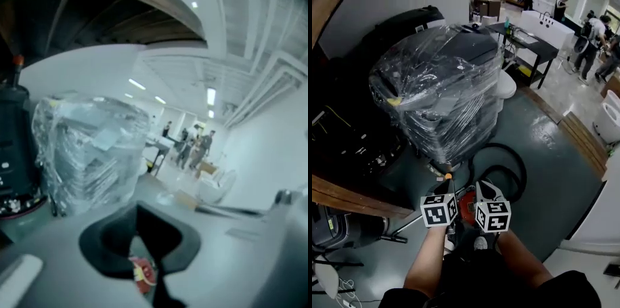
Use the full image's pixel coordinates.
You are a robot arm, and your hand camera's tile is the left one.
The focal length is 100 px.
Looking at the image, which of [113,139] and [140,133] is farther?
[140,133]

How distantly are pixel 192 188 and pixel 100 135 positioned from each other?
2.767 meters

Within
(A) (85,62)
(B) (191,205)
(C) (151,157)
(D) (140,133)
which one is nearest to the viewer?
(D) (140,133)

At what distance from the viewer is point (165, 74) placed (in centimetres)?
275.4

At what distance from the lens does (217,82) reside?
2.219 m

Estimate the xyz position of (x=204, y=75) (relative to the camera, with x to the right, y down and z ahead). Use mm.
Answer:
(1299, -1877, 2074)

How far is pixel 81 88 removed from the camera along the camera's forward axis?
3.445ft

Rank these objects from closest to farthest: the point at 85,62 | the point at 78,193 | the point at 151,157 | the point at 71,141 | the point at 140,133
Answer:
the point at 71,141 → the point at 78,193 → the point at 140,133 → the point at 85,62 → the point at 151,157

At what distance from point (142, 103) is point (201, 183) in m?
4.054

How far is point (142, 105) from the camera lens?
448.8 cm

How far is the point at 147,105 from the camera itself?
177.85 inches

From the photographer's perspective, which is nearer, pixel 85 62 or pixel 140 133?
pixel 140 133

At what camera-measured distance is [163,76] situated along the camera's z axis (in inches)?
115.09

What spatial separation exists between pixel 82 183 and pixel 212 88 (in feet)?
9.877

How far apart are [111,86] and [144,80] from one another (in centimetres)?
274.6

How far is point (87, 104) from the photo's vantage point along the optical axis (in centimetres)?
29.2

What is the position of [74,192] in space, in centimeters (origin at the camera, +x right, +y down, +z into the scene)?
(-39.3, 20.2, 40.0)

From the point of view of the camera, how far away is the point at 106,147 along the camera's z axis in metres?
0.395

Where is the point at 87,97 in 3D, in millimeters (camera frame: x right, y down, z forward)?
(-259, -231, 318)

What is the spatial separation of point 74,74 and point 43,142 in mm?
1213

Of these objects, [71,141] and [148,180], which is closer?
[71,141]

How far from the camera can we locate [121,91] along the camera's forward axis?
68.04 inches

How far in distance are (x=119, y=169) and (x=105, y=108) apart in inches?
13.61
